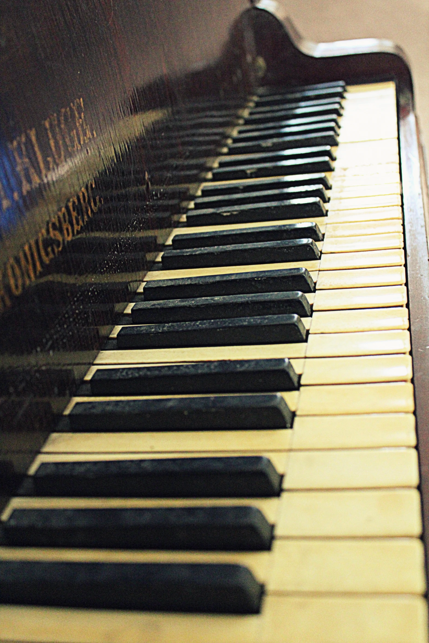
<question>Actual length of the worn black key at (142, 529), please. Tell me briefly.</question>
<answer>I'd put the worn black key at (142, 529) at 9.2 centimeters.</answer>
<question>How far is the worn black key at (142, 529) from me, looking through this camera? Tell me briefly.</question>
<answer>Somewhere near 39.2 centimeters.</answer>
